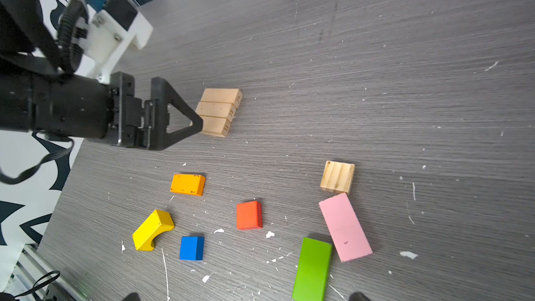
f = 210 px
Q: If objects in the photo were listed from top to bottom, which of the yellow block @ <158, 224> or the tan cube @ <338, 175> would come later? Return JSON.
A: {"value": "the yellow block"}
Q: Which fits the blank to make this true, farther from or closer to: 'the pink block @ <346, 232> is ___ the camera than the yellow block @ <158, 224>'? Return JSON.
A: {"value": "closer to"}
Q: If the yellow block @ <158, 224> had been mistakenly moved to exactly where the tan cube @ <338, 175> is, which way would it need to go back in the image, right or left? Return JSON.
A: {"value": "left"}
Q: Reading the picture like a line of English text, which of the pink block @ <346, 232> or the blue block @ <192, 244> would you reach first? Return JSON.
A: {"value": "the blue block"}
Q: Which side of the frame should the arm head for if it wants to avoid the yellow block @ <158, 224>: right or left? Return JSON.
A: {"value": "right"}
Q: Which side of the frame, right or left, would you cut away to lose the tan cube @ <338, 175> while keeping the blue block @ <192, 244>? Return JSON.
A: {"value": "right"}
